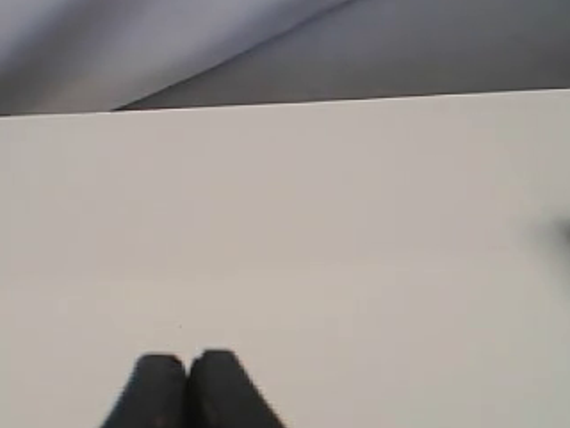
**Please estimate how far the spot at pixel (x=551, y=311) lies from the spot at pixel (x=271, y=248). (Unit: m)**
About 0.149 meters.

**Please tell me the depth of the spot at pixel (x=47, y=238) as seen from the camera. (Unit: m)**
0.512 meters or so.

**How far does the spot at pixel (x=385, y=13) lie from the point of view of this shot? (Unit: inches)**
The camera is 37.0 inches from the spot at pixel (x=385, y=13).

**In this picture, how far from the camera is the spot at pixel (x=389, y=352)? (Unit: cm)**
About 42.9 centimeters from the camera.

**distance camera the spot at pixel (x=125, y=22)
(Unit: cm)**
The depth is 90.0 centimeters.

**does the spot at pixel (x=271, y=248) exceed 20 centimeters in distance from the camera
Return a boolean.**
True

